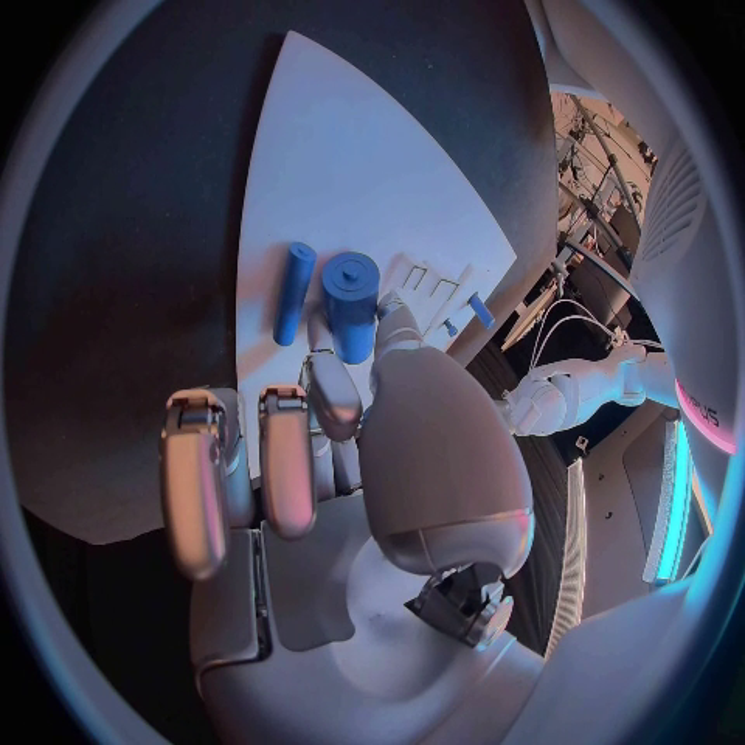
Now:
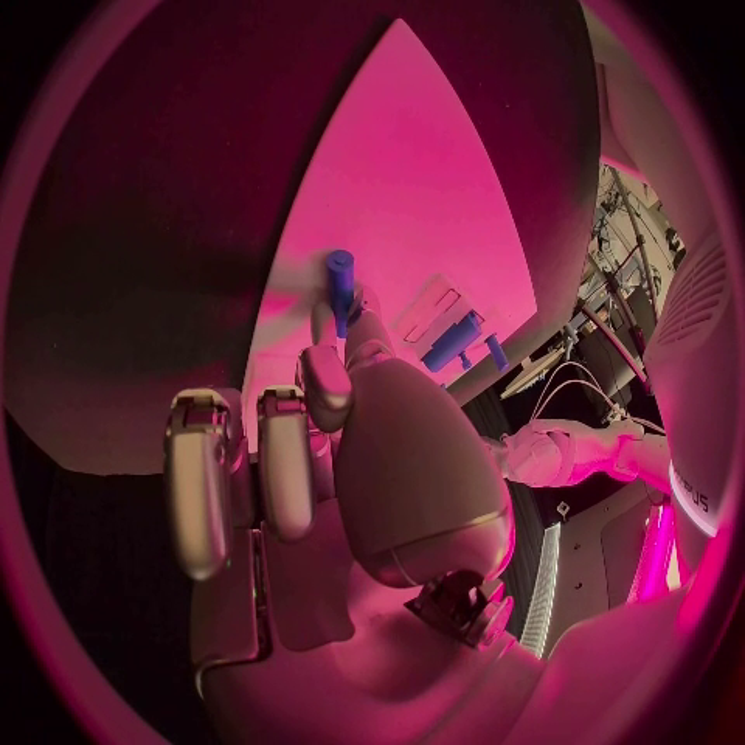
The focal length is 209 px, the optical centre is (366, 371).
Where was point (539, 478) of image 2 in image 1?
[546, 427]
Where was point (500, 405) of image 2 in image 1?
[503, 357]
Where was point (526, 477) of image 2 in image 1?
[533, 428]
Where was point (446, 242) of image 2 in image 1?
[400, 224]
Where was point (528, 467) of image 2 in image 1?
[533, 419]
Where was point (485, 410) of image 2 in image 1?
[488, 365]
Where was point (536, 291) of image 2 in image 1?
[510, 239]
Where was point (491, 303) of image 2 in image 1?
[463, 266]
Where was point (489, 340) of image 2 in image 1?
[472, 301]
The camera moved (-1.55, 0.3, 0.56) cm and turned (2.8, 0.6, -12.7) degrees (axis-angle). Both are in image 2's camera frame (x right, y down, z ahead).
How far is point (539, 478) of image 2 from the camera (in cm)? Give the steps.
In image 1: (546, 427)
Lens distortion: too large to triangulate
Depth ≈ 29.5 cm
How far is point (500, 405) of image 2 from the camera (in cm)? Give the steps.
In image 1: (503, 357)
Lens distortion: too large to triangulate
Depth ≈ 202.7 cm
